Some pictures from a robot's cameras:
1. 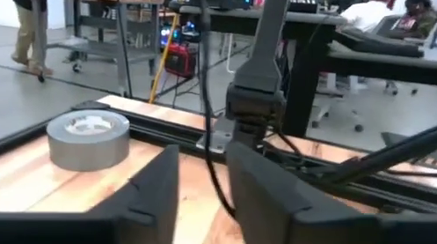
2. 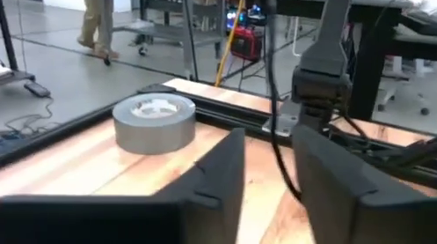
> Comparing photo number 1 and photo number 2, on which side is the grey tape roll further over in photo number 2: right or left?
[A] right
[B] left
[A]
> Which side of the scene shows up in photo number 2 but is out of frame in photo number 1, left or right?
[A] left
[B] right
[A]
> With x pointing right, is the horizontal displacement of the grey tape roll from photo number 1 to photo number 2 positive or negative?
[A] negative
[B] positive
[B]
